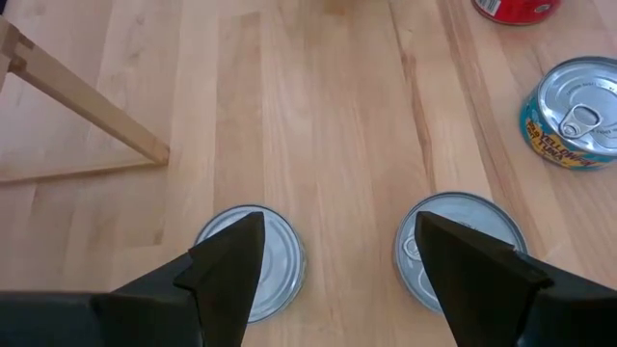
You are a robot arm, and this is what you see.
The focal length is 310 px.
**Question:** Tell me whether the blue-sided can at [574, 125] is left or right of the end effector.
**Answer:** right

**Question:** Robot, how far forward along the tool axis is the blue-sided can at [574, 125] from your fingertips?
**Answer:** 133 mm

